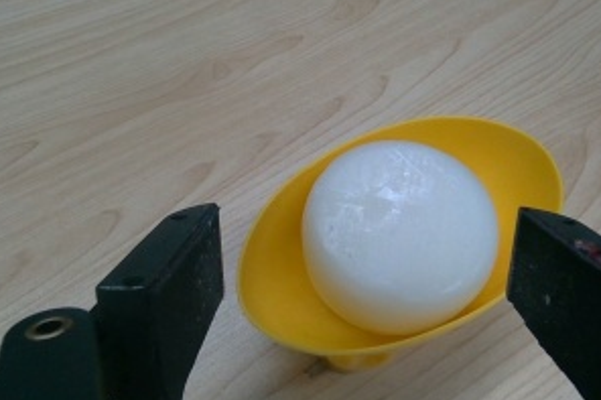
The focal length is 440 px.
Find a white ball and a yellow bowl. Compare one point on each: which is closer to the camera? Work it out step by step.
White ball: pixel (398, 218), depth ≈ 13.8 cm
Yellow bowl: pixel (510, 161), depth ≈ 17.7 cm
Comparison: 13.8 < 17.7
Closer: white ball
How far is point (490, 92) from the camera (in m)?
0.264
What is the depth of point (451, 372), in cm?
17.9
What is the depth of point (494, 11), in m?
0.307
